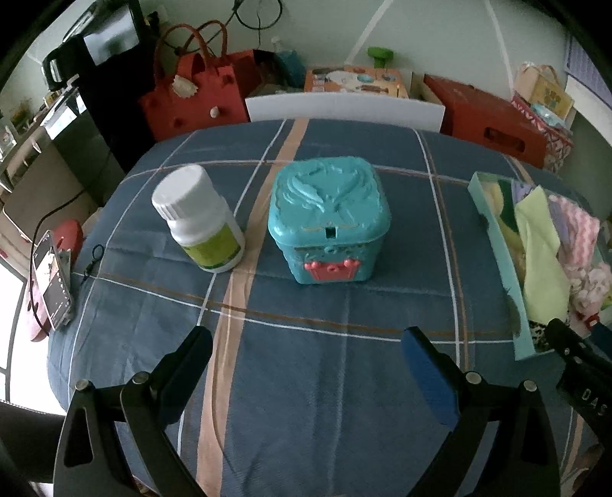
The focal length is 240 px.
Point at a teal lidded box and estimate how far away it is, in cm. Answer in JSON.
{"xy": [328, 221], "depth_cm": 14.3}
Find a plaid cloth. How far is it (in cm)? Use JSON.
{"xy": [306, 382], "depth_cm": 17.1}
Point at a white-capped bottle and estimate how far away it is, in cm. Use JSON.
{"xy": [199, 220], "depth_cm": 17.4}
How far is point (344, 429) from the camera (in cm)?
14.8
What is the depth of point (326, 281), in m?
0.208
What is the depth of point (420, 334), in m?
0.093
